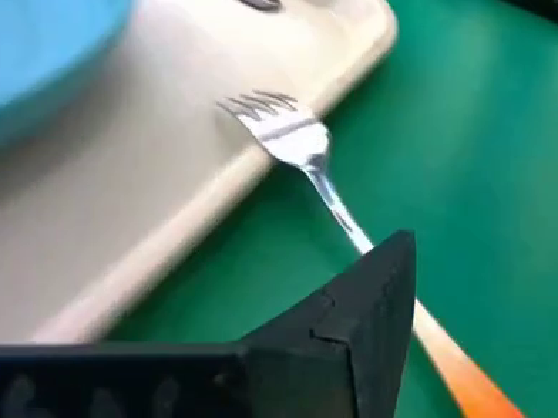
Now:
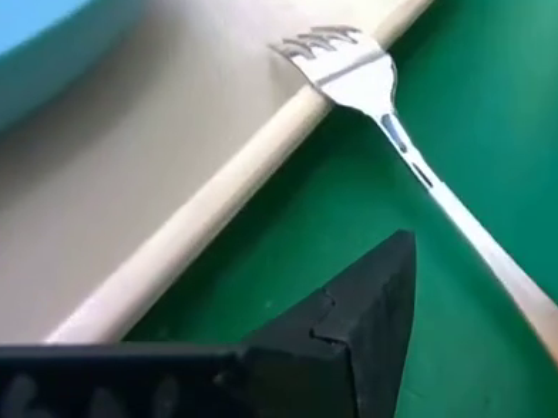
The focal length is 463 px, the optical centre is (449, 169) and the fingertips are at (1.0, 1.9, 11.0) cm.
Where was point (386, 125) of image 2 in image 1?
[318, 181]
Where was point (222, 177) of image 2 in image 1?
[186, 213]
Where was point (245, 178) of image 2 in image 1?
[204, 216]
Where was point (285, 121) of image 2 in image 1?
[237, 170]
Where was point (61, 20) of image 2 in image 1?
[49, 72]
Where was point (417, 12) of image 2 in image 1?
[349, 89]
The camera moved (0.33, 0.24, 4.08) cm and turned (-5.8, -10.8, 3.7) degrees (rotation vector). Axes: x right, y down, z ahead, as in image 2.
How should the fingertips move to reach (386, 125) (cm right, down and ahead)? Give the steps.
Match in image 1: (318, 181)
Lens distortion: small
With the camera's turn undone = (318, 181) rotated by (5.8, 10.8, -3.7) degrees = (408, 140)
Disparity in x = 408 - 386 = 22 px
Pixels from centre = 408 - 449 = -41 px
Depth = (focal length * move right - pixels from centre * move ahead) / disparity = (463 * 0.33 - (-41) * 4.08) / 22 = (152.79 - (-167.28)) / 22 = 320.07 / 22 = 14.5 cm
Right of the camera = (x - centre x) * depth / focal length = (386 - 449) * 14.5 / 463 = -2.0 cm
Down from the camera = (y - centre y) * depth / focal length = (125 - 169) * 14.5 / 463 = -1.4 cm
From the fingertips = (right, down, depth) - fingertips = (-2.0, -1.4, 14.5) - (1.0, 1.9, 11.0) = (-3.0, -3.3, 3.5) cm
Would closing now pinch that exact spot? no
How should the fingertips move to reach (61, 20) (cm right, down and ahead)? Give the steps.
Match in image 1: (49, 72)
Lens distortion: small
With the camera's turn undone = (49, 72) rotated by (5.8, 10.8, -3.7) degrees = (169, 59)
Disparity in x = 169 - 61 = 108 px
Pixels from centre = 169 - 449 = -280 px
Depth = (focal length * move right - pixels from centre * move ahead) / disparity = (463 * 0.33 - (-280) * 4.08) / 108 = (152.79 - (-1142.4)) / 108 = 1295.19 / 108 = 12.0 cm
Right of the camera = (x - centre x) * depth / focal length = (61 - 449) * 12.0 / 463 = -10.1 cm
Down from the camera = (y - centre y) * depth / focal length = (20 - 169) * 12.0 / 463 = -3.9 cm
From the fingertips = (right, down, depth) - fingertips = (-10.1, -3.9, 12.0) - (1.0, 1.9, 11.0) = (-11.1, -5.8, 1.0) cm
Would closing now pinch that exact spot? no
